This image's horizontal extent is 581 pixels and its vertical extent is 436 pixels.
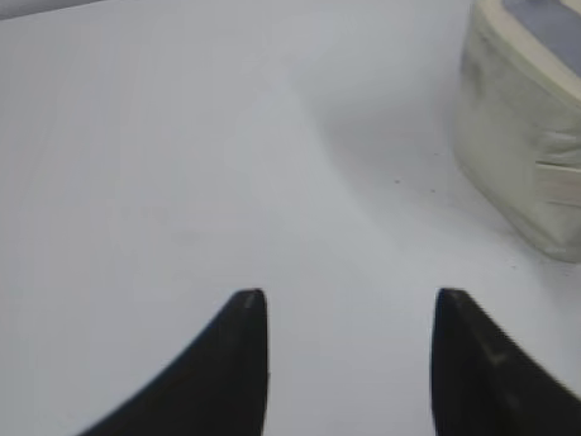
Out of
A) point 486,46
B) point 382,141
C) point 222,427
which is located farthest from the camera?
point 382,141

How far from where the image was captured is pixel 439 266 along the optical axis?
423 millimetres

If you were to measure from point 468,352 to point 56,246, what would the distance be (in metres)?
0.423

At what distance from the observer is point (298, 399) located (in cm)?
37.6

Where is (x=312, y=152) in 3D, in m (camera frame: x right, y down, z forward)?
(0.017, -0.053, 0.506)

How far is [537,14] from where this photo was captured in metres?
0.367

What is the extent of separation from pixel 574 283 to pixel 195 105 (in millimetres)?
342

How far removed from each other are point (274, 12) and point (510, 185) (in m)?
0.349

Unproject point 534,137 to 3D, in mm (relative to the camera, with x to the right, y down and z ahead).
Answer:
(145, -48, 361)

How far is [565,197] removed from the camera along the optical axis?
1.218 feet

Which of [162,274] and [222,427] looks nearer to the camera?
[222,427]

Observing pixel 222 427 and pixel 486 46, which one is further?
pixel 486 46

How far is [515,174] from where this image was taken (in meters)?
0.398

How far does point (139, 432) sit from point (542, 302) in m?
0.371

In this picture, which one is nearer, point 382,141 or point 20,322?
point 20,322

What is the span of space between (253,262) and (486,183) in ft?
0.578

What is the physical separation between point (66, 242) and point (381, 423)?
0.259 metres

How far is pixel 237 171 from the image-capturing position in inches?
19.65

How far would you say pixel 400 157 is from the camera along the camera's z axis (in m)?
0.492

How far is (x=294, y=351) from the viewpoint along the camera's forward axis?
0.395 metres

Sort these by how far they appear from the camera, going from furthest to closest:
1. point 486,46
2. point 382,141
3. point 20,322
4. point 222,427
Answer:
1. point 382,141
2. point 20,322
3. point 486,46
4. point 222,427

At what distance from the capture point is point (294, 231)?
0.456 m

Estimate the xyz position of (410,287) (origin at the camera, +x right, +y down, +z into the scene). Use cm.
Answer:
(8.0, 4.6, 41.6)
